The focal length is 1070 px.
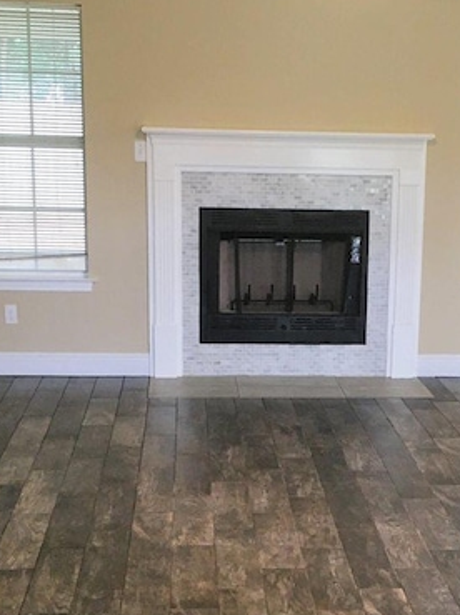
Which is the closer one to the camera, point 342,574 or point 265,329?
point 342,574

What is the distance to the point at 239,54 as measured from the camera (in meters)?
6.48

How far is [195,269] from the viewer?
6.62 m

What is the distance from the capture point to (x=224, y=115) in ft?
21.4

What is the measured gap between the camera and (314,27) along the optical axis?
6462mm

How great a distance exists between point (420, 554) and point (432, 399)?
2466 millimetres

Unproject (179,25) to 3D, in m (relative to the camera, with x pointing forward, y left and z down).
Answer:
(6.44, 0.28, -1.60)

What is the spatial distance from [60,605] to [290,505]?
4.04ft

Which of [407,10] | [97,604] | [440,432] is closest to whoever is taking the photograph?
[97,604]

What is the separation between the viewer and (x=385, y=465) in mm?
4849

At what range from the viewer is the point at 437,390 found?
20.9ft

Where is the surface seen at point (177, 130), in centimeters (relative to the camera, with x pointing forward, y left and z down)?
(643, 29, -101)

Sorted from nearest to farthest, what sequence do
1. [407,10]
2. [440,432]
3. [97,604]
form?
1. [97,604]
2. [440,432]
3. [407,10]

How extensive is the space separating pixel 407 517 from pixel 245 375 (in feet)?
8.62

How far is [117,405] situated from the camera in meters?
5.95

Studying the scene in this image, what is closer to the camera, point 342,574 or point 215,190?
point 342,574

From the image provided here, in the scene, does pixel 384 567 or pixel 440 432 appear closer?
pixel 384 567

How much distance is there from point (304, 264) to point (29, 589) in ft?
12.0

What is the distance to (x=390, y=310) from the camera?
6666mm

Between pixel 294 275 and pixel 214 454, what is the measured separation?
1977mm

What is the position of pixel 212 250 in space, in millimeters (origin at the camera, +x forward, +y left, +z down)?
(6606, 100, -334)

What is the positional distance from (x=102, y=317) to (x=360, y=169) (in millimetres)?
1809

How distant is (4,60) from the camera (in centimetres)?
652
